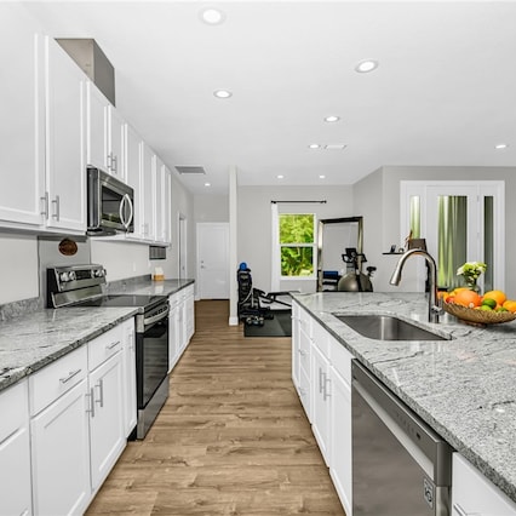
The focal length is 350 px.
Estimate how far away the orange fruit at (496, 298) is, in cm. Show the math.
Edge pixels: (484, 293), (506, 300)
Physical size: about 10.7 cm
Apparent size = sqrt((506 - 484)^2 + (300 - 293)^2) = 23 px
Distance from the camera = focal length * physical size / apparent size = 350 * 10.7 / 23 = 162.8 cm
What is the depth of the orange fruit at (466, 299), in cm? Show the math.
Edge pixels: (454, 298), (481, 298)
Physical size: about 12.8 cm
Apparent size = 481 - 454 = 27 px
Distance from the camera = focal length * physical size / apparent size = 350 * 12.8 / 27 = 165.9 cm
